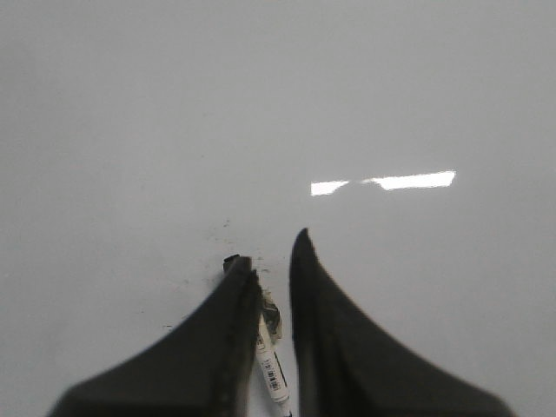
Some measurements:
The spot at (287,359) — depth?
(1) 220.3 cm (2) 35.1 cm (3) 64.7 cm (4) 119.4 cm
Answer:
2
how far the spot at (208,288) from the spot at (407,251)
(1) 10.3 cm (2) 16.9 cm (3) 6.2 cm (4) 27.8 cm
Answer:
2
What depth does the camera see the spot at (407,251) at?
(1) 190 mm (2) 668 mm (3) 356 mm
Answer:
3
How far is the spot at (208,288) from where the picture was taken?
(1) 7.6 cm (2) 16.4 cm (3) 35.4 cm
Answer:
3
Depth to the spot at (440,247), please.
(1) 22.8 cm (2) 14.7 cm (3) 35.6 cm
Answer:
3
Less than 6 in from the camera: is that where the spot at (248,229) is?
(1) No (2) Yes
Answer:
1
